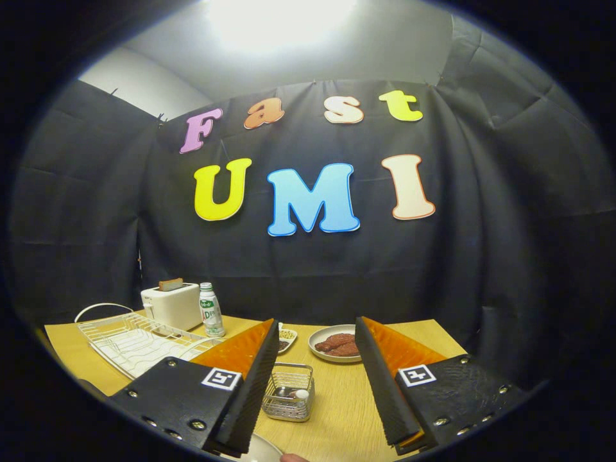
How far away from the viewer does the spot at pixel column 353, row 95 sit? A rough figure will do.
~79 cm
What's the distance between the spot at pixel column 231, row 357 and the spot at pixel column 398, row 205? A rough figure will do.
~73 cm
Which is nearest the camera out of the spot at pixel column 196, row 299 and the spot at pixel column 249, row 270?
the spot at pixel column 196, row 299
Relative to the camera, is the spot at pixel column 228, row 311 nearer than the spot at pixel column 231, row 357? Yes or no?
no
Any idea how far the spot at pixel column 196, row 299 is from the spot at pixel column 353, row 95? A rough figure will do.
~118 cm
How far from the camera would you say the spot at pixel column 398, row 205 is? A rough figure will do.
~70 cm
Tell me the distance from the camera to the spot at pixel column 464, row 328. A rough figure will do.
~55 cm
